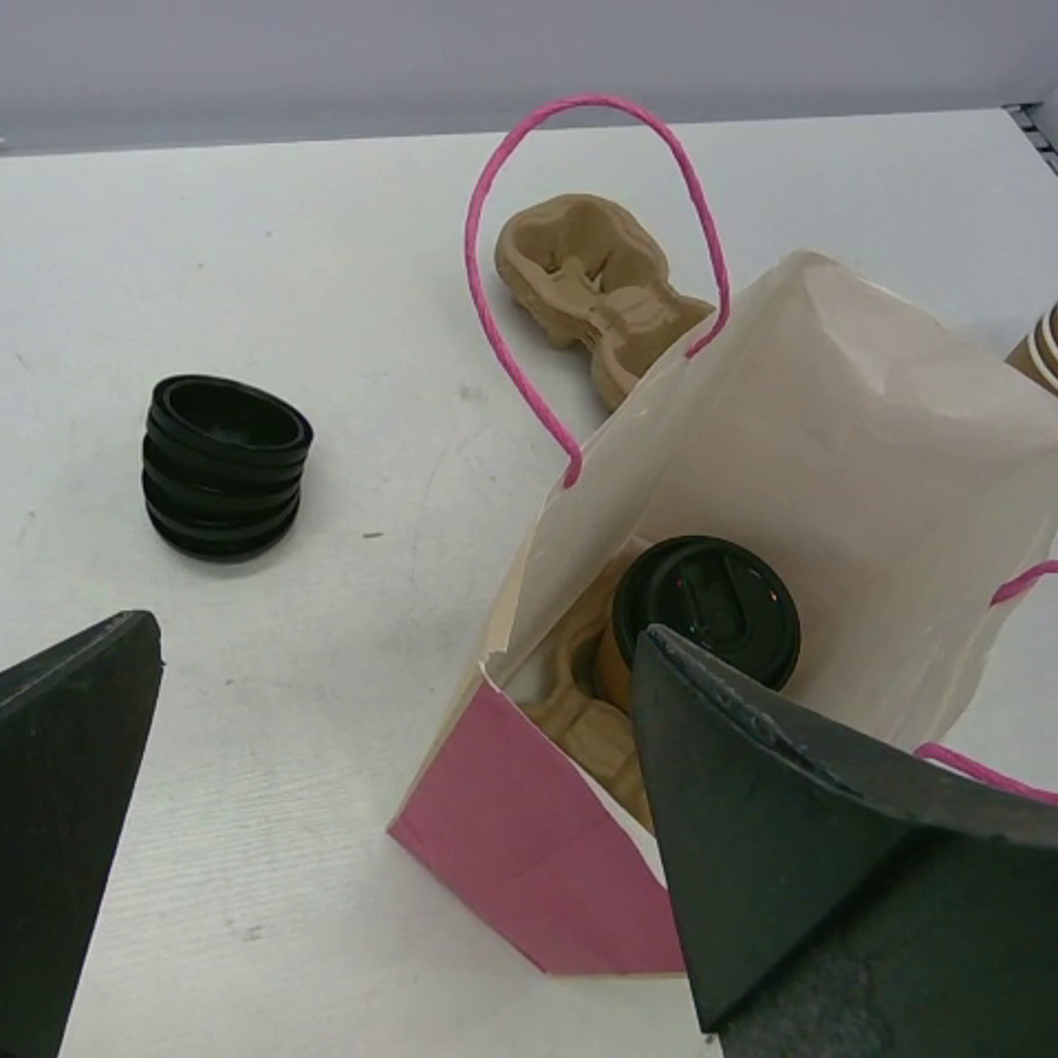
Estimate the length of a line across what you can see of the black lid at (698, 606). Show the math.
True size ≈ 8.5 cm
Endpoints: (617, 594), (800, 622)
Size in pixels = sqrt((800 - 617)^2 + (622 - 594)^2) = 185 px
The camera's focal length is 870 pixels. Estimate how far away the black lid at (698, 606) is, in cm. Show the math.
Distance from the camera = focal length * true size / size in pixels = 870 * 8.5 / 185 = 40.0 cm
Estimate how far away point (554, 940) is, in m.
0.366
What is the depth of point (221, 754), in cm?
46.5
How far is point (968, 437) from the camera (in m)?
0.308
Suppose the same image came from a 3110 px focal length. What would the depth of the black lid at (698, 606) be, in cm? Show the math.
Distance from the camera = focal length * true size / size in pixels = 3110 * 8.5 / 185 = 142.9 cm
